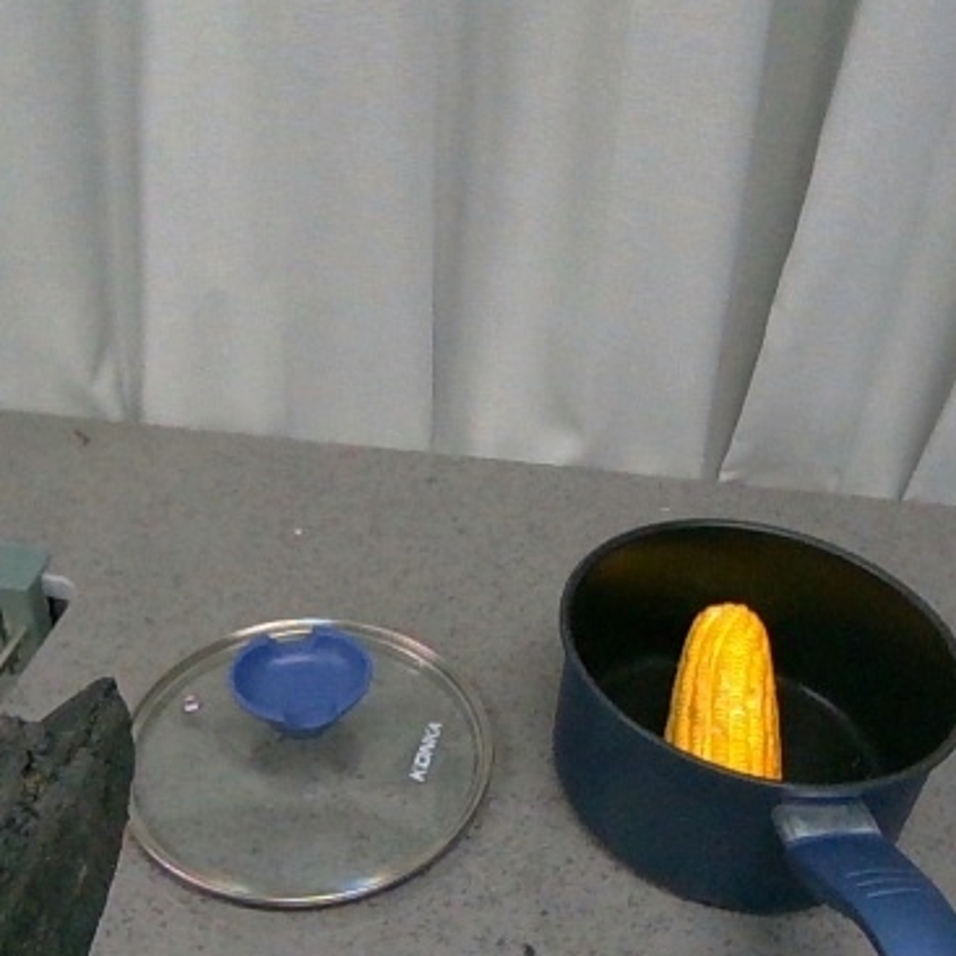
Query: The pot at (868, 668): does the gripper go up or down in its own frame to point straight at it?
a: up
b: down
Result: b
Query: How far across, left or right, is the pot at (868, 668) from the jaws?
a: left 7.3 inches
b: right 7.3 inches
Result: b
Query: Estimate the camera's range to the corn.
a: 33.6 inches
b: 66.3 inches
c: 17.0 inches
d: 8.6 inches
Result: c
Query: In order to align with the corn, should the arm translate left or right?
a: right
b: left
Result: a
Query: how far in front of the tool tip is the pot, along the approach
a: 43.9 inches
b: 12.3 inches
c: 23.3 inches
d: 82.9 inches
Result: b
